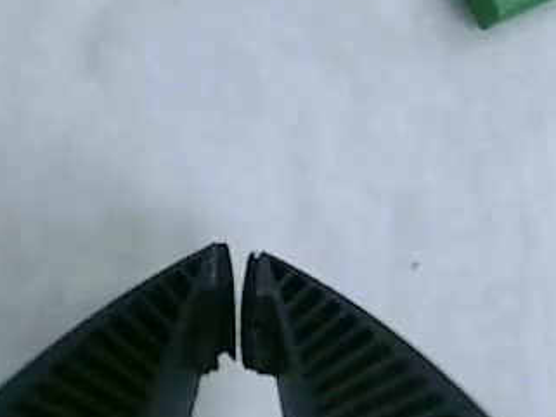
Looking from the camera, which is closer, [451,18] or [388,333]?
[388,333]

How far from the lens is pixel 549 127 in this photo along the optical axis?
0.14 metres

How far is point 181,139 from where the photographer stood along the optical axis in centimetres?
13.6

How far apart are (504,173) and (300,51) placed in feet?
0.14

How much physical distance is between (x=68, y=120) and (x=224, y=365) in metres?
0.05

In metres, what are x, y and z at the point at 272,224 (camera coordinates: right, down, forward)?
(-0.001, 0.003, 0.138)

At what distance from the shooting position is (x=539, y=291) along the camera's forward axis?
5.68 inches

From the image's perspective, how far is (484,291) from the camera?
143 mm

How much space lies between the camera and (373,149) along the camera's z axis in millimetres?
140

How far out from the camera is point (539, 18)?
0.14 metres

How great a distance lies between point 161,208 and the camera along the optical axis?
135 millimetres

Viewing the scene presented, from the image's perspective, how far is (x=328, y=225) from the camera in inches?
5.47

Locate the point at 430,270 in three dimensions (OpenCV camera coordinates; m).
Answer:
(0.027, 0.011, 0.141)

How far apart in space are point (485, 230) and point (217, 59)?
58mm

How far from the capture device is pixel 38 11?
5.21 inches

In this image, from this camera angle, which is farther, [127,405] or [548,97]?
[548,97]

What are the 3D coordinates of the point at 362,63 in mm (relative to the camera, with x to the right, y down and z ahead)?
(15, -26, 139)

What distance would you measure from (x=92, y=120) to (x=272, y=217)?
0.116 feet

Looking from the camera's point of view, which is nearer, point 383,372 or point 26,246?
point 383,372

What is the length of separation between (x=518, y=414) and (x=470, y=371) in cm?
1.2
